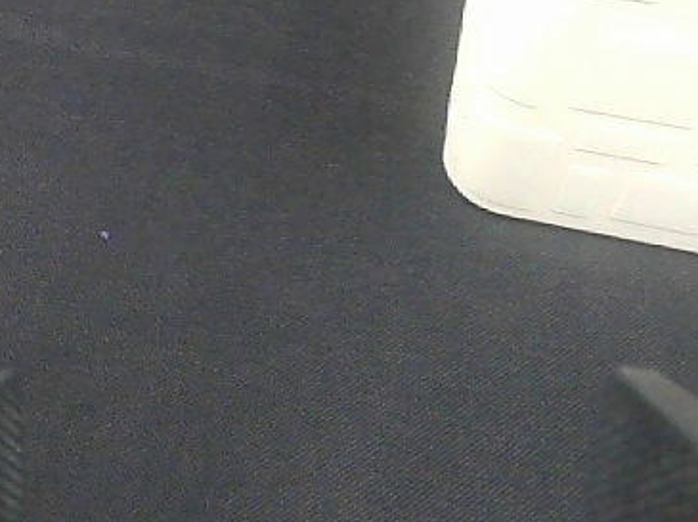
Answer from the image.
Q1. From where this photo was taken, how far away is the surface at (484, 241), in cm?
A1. That's 44.5 centimeters.

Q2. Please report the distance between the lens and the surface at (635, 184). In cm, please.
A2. About 40.5 centimeters.

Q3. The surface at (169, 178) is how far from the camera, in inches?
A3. 17.8 inches.

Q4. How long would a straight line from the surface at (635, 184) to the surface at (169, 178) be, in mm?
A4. It comes to 210 millimeters.

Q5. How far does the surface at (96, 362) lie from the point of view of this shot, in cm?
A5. Roughly 39.3 centimeters from the viewpoint.

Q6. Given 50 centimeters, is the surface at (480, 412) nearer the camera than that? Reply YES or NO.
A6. YES

